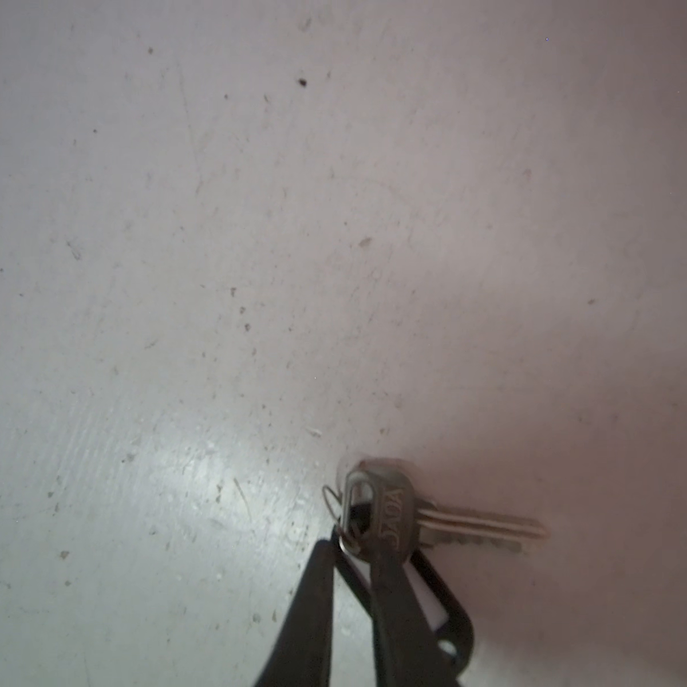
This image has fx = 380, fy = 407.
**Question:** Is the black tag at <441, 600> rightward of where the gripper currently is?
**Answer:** yes

